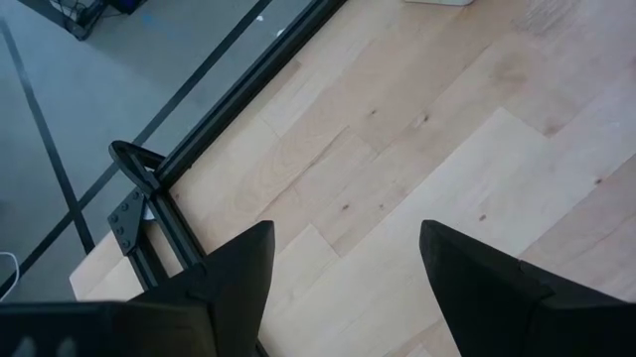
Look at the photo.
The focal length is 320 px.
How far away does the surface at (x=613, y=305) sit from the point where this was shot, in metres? Close to 0.044 metres.
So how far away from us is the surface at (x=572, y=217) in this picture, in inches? Around 9.4 inches.
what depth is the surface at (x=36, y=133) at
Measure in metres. Looks like 2.106 metres.
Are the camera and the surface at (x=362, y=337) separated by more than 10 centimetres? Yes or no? Yes
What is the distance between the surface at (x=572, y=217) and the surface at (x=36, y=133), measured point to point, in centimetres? They're about 281.0 centimetres apart.
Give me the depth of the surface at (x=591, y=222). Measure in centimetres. I'd say 23.5 centimetres.
